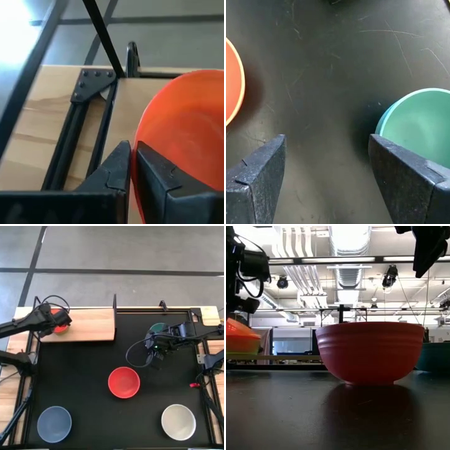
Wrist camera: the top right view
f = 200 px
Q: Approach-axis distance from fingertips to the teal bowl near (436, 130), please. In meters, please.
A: Approx. 0.19 meters.
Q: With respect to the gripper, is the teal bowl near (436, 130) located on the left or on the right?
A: Right!
